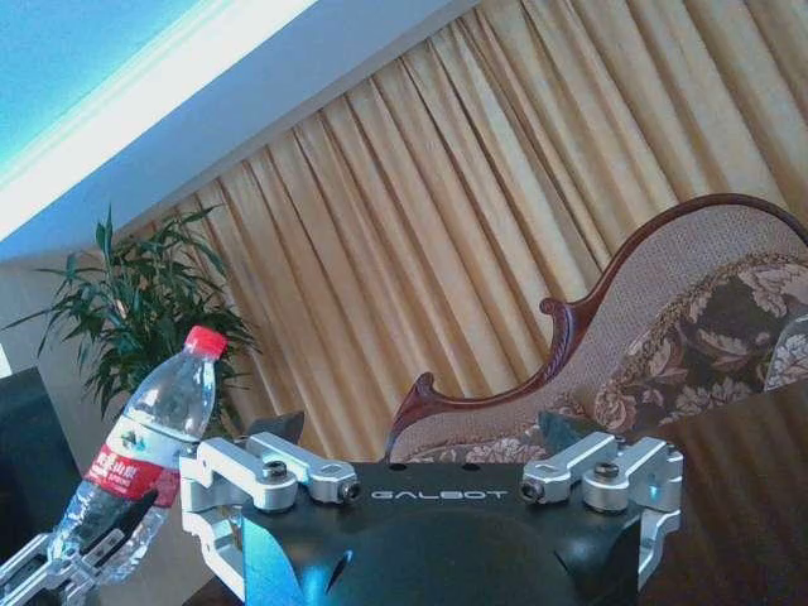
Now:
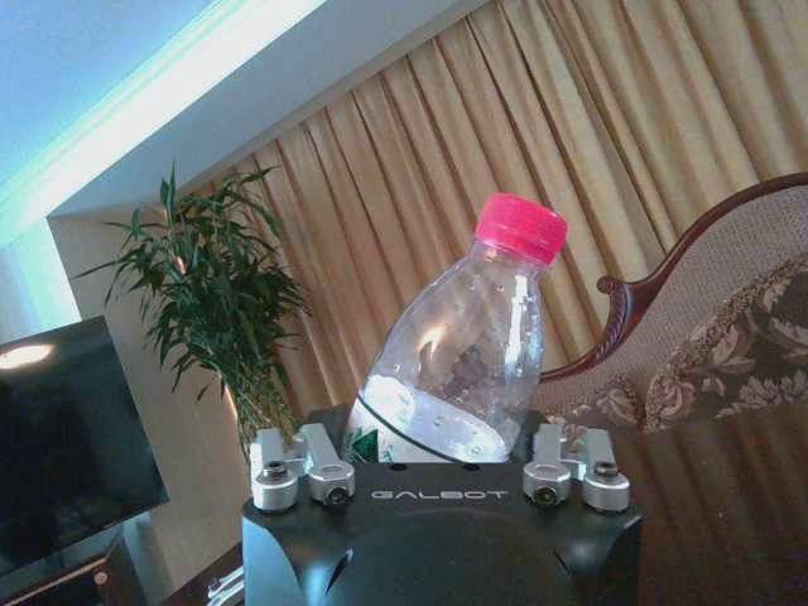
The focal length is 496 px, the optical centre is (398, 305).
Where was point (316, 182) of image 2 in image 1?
[260, 219]
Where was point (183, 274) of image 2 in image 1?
[124, 318]
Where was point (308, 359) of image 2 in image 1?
[261, 398]
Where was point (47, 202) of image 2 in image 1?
out of view
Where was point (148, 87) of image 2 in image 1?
[80, 130]
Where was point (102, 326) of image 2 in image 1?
[36, 378]
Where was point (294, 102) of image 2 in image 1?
[235, 141]
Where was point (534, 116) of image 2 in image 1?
[470, 149]
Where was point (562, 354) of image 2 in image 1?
[512, 376]
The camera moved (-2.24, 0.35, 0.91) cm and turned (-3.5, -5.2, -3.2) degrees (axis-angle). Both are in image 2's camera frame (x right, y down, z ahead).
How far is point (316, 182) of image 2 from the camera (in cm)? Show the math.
Match in image 1: (260, 219)
Lens distortion: small
With the camera's turn undone = (260, 219) rotated by (3.5, 5.2, 3.2) degrees = (312, 183)
Shift in x = 312 - 316 = -4 px, too small to triangulate
Depth ≈ 276.7 cm
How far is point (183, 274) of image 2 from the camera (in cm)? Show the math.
Match in image 1: (124, 318)
Lens distortion: small
With the camera's turn undone = (124, 318) rotated by (3.5, 5.2, 3.2) degrees = (180, 274)
Shift in x = 180 - 183 = -3 px, too small to triangulate
Depth ≈ 219.1 cm
